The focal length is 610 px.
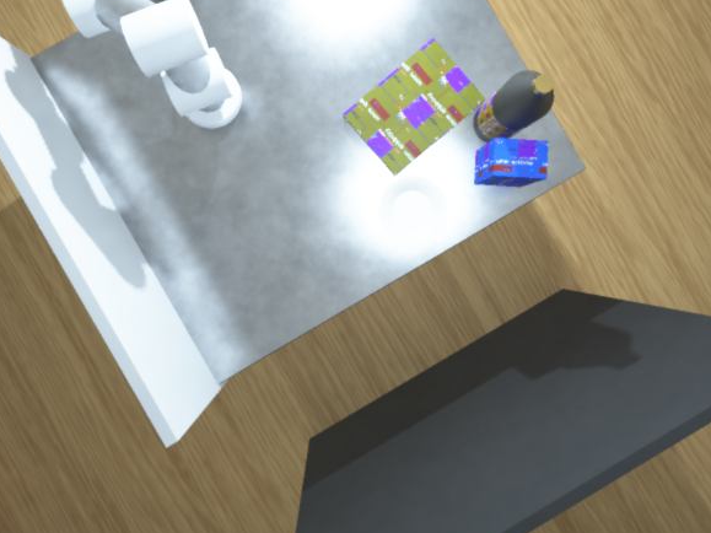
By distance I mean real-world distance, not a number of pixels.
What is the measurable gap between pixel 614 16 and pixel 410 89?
1.067 m

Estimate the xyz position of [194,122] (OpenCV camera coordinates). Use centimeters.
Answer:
(-32.6, -29.3, 121.2)

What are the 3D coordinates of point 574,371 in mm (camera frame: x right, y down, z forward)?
(452, 215, 1277)

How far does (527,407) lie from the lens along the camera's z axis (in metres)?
1.240

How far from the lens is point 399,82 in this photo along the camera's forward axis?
48.40 inches

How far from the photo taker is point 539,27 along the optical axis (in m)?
1.893

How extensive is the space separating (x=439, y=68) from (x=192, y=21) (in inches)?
21.16

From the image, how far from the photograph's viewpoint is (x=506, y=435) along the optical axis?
3.850ft

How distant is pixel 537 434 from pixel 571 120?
45.57 inches

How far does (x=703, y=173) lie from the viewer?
6.311 feet

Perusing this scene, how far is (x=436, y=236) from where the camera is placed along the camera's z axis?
1246 millimetres

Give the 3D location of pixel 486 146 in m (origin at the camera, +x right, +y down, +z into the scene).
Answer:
(0.254, -0.232, 1.165)

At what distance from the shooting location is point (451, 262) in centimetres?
191.0

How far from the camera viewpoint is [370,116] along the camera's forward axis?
1230 millimetres

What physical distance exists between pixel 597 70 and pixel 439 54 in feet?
3.011

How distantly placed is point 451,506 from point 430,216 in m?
0.548

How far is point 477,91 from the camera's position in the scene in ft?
4.050
